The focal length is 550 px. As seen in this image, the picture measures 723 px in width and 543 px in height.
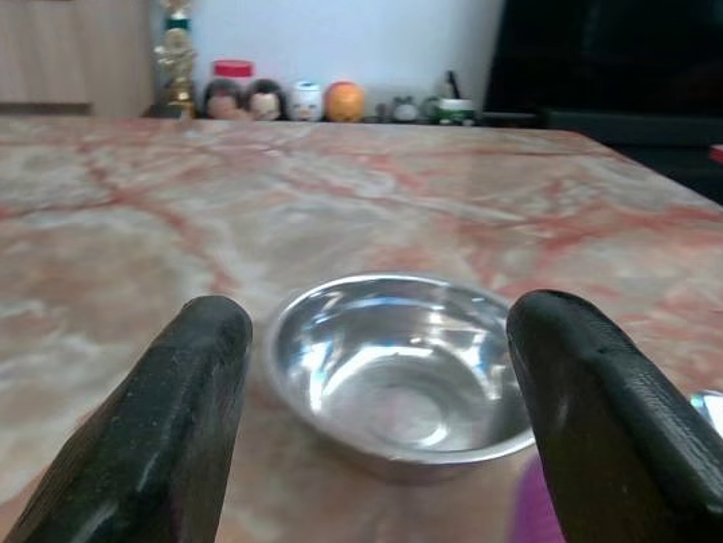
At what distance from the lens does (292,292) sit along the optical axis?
1.277 feet

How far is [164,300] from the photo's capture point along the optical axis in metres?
0.369

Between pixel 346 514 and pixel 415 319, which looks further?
pixel 415 319

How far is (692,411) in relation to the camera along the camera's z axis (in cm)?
6.5

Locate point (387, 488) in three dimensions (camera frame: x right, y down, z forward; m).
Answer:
(0.012, 0.100, 0.247)

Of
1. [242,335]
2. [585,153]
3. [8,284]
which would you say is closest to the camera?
[242,335]

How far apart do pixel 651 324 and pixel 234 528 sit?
1.052 feet

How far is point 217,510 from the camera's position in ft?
0.255

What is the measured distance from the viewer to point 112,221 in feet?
1.571

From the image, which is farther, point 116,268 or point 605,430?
point 116,268

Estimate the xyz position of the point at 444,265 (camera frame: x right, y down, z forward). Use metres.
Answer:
(0.067, -0.005, 0.446)

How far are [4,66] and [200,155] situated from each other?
43.6 cm

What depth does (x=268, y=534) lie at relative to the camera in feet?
0.729

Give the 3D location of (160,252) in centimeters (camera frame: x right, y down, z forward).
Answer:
(-16.3, -1.6, 43.3)

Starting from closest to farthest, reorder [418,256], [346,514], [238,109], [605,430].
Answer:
[605,430] < [346,514] < [418,256] < [238,109]

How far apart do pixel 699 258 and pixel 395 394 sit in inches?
14.40

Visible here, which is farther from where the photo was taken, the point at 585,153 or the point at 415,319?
the point at 585,153

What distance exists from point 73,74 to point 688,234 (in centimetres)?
88.9

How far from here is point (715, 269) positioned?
484mm

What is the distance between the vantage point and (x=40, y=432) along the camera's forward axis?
0.260 m

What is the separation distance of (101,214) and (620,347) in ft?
1.640

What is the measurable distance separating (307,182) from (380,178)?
8.9cm

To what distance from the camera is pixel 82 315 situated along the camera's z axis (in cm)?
34.8
